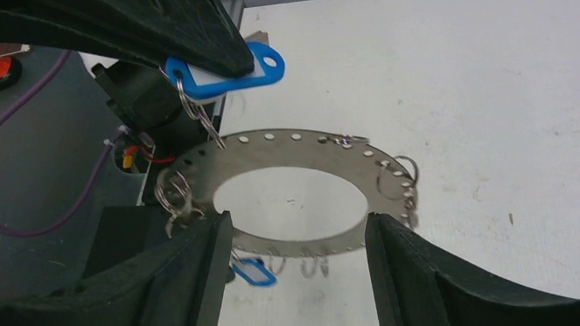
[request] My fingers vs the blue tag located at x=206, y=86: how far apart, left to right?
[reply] 3.4 centimetres to the left.
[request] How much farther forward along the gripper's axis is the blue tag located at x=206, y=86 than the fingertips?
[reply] 3.5 centimetres.
